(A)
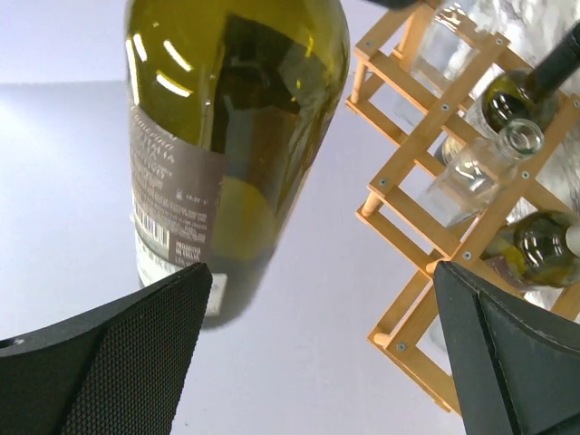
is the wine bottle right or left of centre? right
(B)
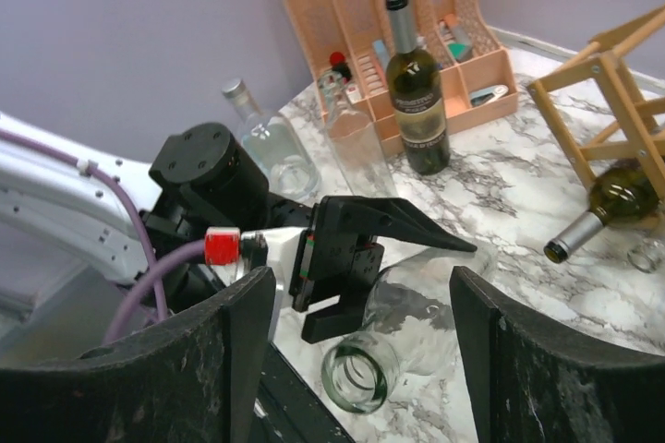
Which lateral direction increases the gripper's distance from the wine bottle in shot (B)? left
